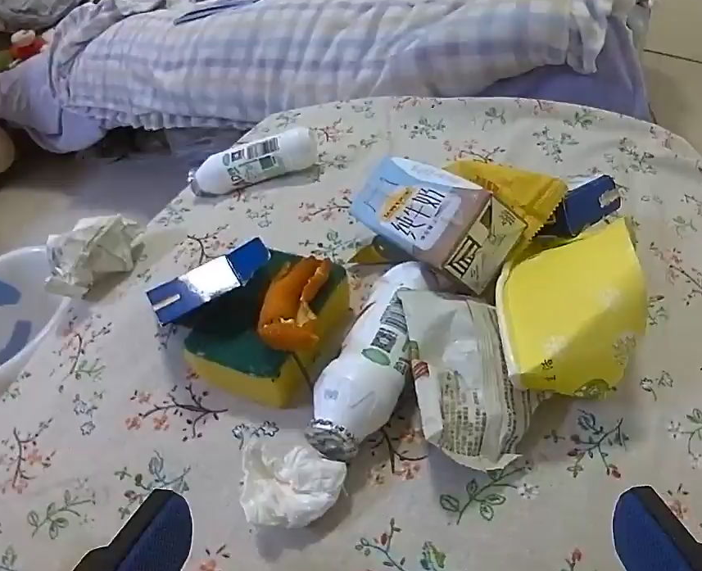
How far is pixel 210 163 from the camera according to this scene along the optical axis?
16.91 inches

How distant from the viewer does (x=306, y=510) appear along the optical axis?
19.3 centimetres

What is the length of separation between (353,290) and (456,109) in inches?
10.63

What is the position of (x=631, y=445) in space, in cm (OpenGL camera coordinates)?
(13.5, -7.5, -20.9)

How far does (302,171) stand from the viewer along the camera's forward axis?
444 millimetres

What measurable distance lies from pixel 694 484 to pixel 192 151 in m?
1.21

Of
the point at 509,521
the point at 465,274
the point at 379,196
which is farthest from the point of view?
the point at 379,196

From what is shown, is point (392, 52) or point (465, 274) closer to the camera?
point (465, 274)

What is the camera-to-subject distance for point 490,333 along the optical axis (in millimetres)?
237

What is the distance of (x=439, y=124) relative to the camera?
0.48 m

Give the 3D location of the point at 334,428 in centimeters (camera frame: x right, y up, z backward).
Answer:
(-0.7, -6.0, -20.9)

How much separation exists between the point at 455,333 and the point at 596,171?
257mm

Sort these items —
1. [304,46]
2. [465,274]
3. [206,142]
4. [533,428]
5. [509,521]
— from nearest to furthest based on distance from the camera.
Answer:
[509,521] → [533,428] → [465,274] → [304,46] → [206,142]

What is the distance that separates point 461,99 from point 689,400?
1.210ft

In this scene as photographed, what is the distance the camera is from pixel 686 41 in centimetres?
202.4

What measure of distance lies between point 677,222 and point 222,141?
3.301ft

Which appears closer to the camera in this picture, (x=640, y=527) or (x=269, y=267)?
(x=640, y=527)

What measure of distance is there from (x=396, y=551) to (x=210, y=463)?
10.1 centimetres

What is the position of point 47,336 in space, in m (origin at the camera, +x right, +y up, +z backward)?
(-0.235, -0.031, -0.338)

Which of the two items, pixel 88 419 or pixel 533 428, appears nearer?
pixel 533 428

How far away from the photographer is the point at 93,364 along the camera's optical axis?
0.29 metres

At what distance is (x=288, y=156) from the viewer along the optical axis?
419 millimetres
